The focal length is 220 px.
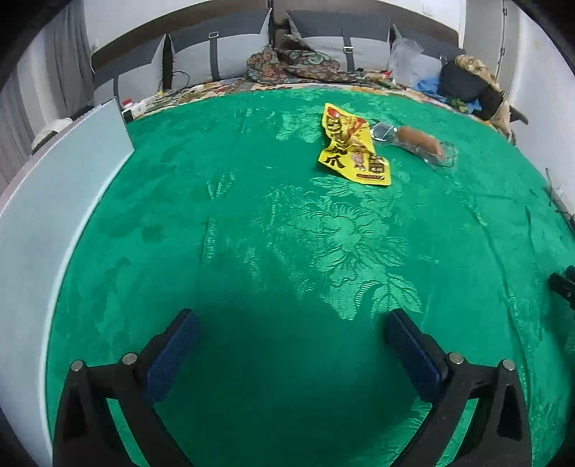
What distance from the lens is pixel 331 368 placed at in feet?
0.314

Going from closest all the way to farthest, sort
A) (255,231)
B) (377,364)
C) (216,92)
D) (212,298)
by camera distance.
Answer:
(377,364), (212,298), (255,231), (216,92)

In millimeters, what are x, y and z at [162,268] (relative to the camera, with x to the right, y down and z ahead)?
(-86, 15, 133)

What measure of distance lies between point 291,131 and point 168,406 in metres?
0.282

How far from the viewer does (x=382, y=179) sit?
177 millimetres

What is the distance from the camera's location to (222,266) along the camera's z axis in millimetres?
132

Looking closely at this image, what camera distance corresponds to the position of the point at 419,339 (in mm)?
75

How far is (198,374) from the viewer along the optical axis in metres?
0.093

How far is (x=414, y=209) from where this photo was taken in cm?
15.8

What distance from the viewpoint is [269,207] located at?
0.162 meters

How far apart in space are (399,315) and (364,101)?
1.294 feet

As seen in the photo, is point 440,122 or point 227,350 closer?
point 227,350

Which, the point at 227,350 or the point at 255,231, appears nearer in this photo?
the point at 227,350

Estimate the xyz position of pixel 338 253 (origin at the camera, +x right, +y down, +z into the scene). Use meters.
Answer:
(0.030, 0.005, 0.136)

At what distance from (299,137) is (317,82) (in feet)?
2.220

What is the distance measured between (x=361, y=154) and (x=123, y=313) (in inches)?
9.29

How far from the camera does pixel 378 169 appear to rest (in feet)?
0.597
